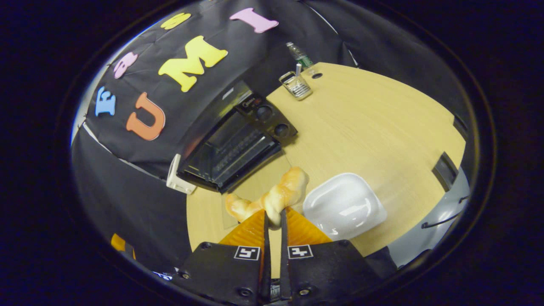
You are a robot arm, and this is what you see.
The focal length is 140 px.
**State how much farther from the camera the spot at (x=311, y=206) is than the white plate at pixel (x=344, y=205).**
0.037 m.

**How far does the spot at (x=324, y=70) lie from the point of view of this shot?**
0.486 m.

**Could you estimate how far the golden croissant-shaped bread at pixel (x=274, y=199) is from the camera?**
0.131 m.

